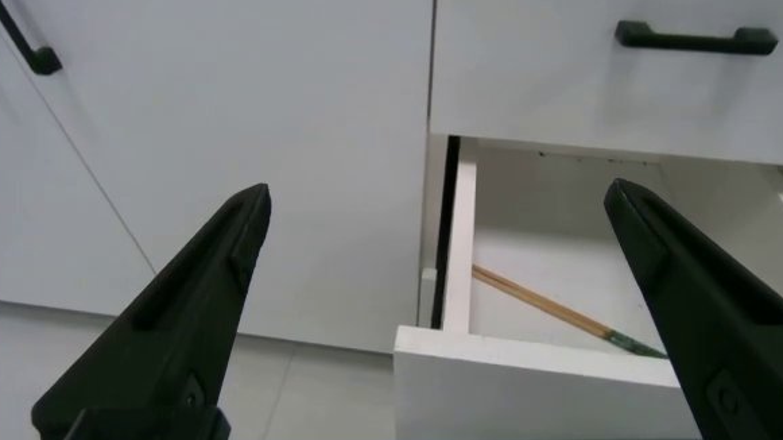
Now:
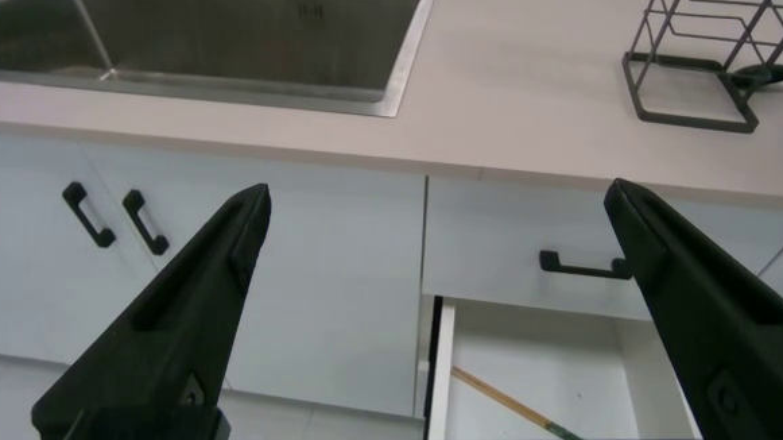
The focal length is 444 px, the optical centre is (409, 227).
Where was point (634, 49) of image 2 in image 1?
out of view
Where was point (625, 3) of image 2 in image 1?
out of view
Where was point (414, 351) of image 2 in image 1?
[419, 244]
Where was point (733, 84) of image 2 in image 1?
out of view
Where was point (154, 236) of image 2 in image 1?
[35, 47]
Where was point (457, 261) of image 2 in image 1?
[483, 55]
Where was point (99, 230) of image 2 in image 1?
out of view
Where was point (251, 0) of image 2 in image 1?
out of view
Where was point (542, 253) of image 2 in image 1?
[621, 24]
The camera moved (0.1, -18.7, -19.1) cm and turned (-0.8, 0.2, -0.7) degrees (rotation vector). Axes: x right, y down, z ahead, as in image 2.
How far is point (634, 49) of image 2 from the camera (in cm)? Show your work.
Match in image 1: out of view, so can't triangulate
Estimated depth: about 59.0 cm
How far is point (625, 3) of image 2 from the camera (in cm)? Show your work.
Match in image 1: out of view, so can't triangulate
Estimated depth: about 75.4 cm
